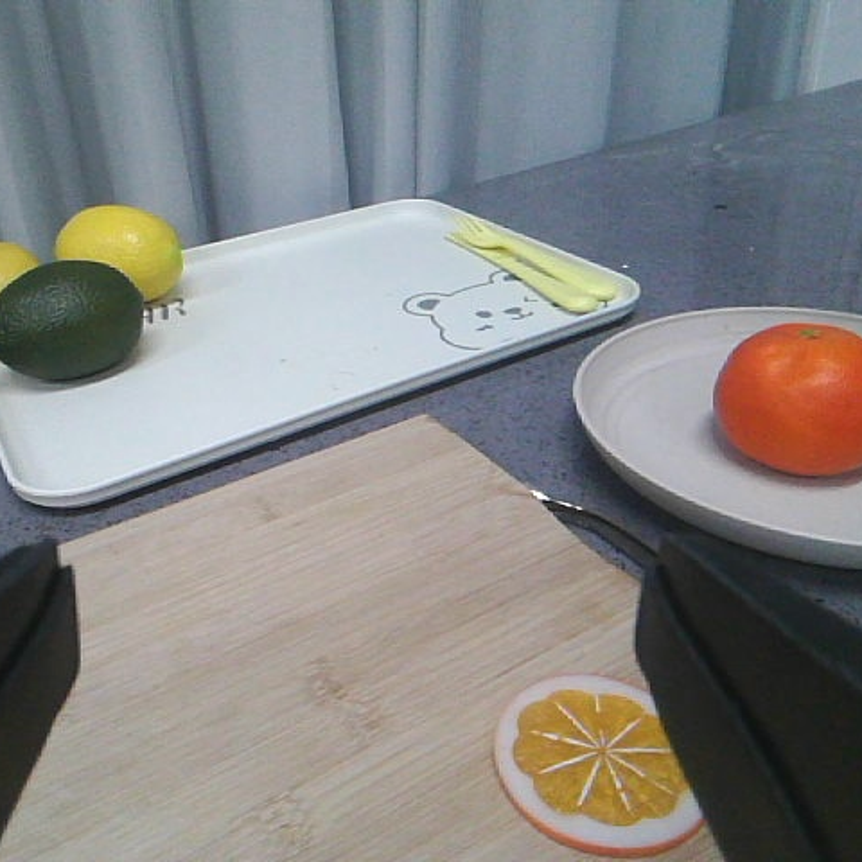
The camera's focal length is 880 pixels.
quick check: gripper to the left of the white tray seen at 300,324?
No.

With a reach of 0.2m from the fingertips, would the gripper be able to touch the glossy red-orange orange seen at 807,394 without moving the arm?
No.

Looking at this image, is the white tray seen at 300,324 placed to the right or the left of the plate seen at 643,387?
Left.

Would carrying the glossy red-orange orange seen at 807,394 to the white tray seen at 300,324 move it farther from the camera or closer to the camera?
Farther.

